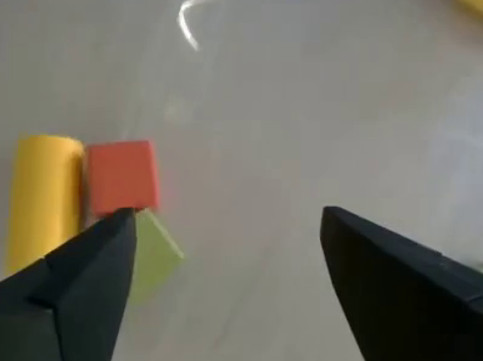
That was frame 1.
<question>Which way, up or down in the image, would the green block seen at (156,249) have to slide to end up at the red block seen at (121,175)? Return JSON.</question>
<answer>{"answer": "up"}</answer>
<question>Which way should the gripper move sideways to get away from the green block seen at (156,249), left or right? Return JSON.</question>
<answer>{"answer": "right"}</answer>
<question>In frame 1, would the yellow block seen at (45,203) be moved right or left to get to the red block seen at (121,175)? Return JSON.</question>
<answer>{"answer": "right"}</answer>
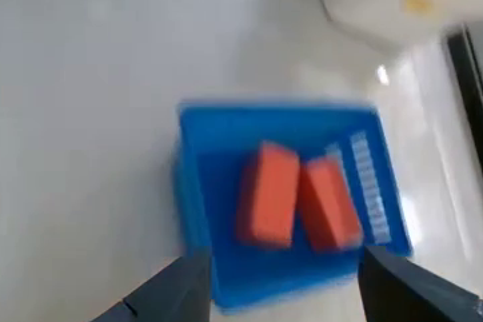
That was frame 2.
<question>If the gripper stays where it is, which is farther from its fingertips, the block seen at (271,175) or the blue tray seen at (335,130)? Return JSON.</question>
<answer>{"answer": "blue tray"}</answer>
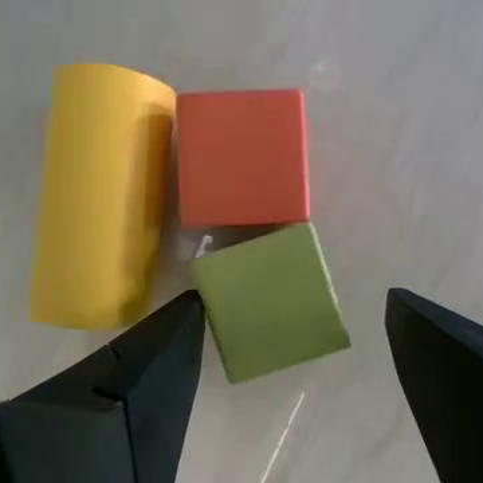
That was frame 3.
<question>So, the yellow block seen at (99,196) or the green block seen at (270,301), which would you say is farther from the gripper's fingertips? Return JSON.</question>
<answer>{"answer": "yellow block"}</answer>
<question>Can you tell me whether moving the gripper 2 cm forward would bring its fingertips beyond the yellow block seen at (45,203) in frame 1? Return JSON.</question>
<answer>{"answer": false}</answer>
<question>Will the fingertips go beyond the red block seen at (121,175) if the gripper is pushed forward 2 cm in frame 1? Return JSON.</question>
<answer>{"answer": false}</answer>
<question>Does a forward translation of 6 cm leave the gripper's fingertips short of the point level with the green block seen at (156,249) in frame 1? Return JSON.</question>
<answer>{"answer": false}</answer>
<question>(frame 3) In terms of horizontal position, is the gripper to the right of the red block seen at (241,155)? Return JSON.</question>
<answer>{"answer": true}</answer>
